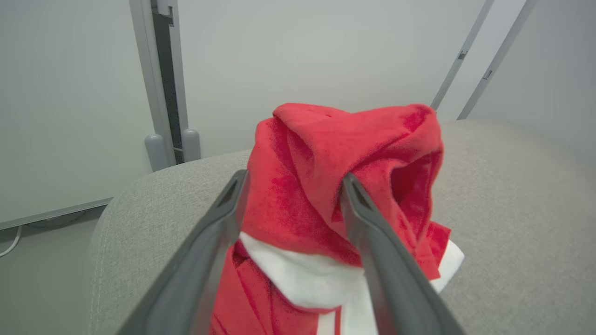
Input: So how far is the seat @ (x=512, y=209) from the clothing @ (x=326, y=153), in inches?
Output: Estimated: 13.4 in.
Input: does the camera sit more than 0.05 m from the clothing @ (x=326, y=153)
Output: Yes.
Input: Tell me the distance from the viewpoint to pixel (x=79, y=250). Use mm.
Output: Somewhere near 526 mm.
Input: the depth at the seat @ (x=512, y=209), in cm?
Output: About 29.6 cm.
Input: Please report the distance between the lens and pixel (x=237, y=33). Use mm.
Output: Pixel (x=237, y=33) sits about 484 mm away.
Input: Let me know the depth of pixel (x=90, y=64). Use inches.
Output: About 15.5 in from the camera.
